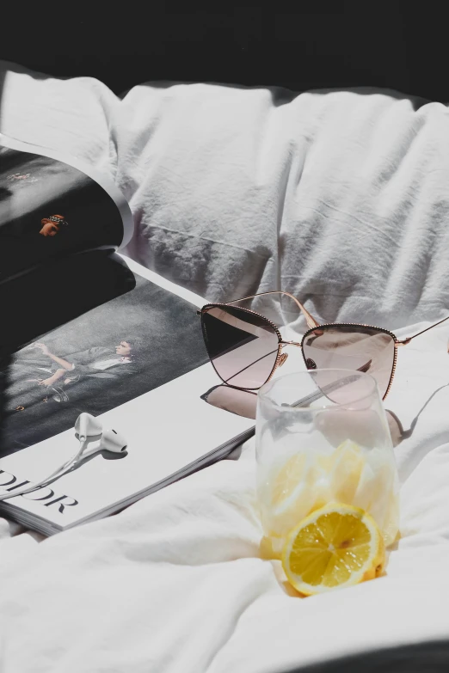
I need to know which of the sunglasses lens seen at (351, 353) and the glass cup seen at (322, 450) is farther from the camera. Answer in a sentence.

The sunglasses lens is more distant.

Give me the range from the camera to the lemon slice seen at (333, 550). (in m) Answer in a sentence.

The lemon slice seen at (333, 550) sits about 0.540 metres away.

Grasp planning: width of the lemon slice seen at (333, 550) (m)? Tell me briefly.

roughly 0.053 metres

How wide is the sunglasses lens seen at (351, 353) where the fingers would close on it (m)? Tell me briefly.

About 0.063 metres across.

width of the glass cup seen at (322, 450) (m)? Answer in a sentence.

It's about 0.073 metres across.

